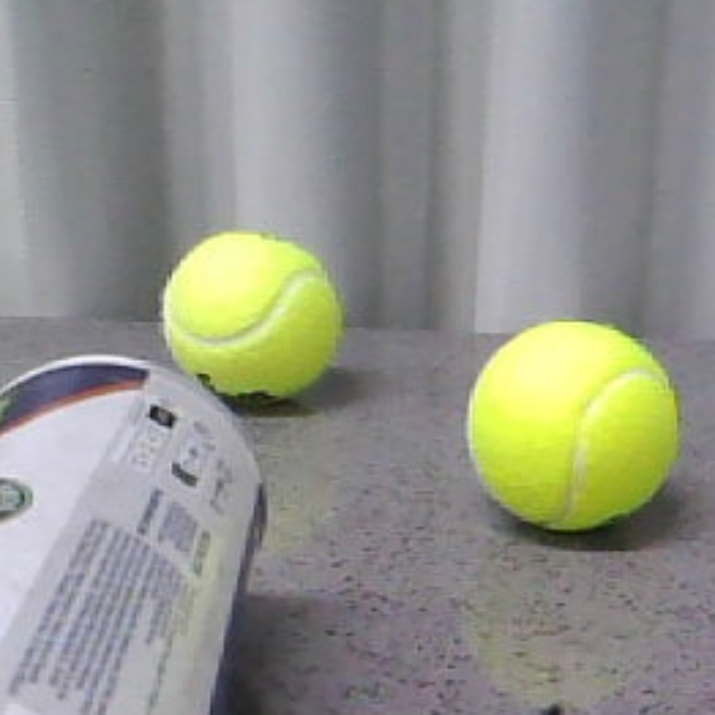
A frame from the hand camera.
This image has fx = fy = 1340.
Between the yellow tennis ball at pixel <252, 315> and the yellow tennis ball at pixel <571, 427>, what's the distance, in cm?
16.6
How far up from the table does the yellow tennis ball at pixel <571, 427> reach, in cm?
6.3
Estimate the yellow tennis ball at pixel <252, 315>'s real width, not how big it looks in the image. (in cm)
6.7
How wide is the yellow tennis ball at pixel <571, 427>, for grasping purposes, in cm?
6.6
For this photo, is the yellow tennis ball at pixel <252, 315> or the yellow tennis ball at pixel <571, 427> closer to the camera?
yellow tennis ball at pixel <571, 427>
